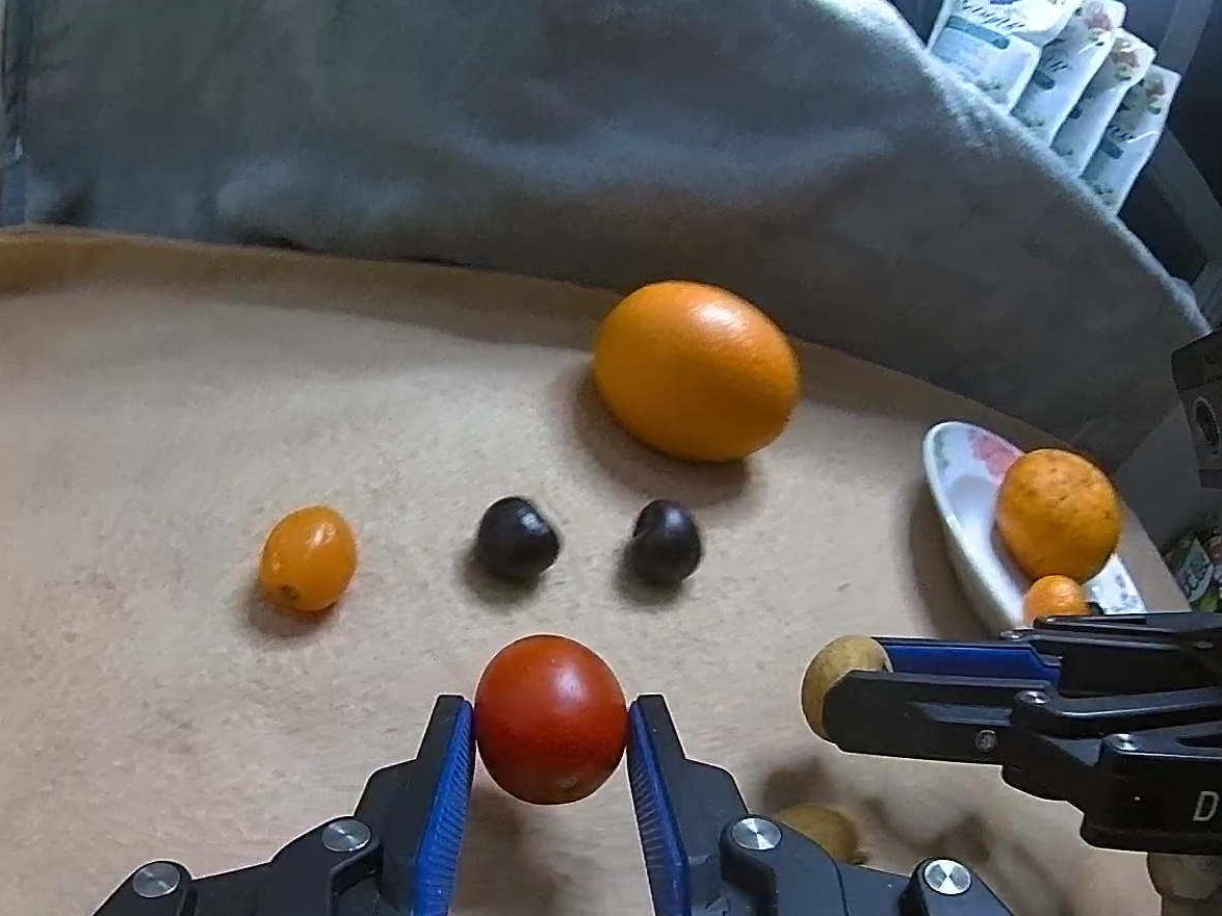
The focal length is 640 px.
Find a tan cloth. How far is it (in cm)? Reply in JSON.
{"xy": [11, 677], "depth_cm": 11.4}
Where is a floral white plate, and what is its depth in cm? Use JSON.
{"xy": [965, 462], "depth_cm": 28.0}
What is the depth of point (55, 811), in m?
0.10
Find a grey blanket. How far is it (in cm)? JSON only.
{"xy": [335, 57], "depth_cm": 17.9}
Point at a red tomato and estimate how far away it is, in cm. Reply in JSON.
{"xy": [549, 710], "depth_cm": 11.0}
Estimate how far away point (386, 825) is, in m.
0.08
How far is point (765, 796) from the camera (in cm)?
15.6
